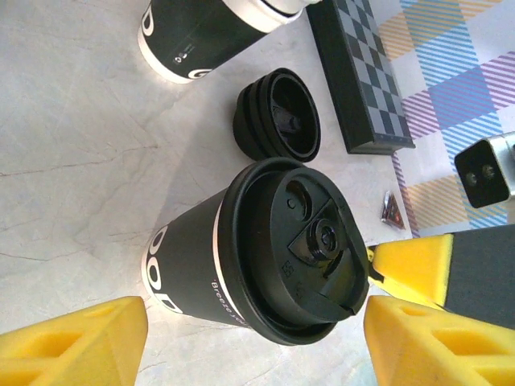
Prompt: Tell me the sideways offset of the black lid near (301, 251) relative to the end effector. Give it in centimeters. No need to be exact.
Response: right: 2

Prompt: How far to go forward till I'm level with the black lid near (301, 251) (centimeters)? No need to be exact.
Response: 4

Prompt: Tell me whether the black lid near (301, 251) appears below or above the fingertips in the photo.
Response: above

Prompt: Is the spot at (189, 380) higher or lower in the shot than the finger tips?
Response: lower

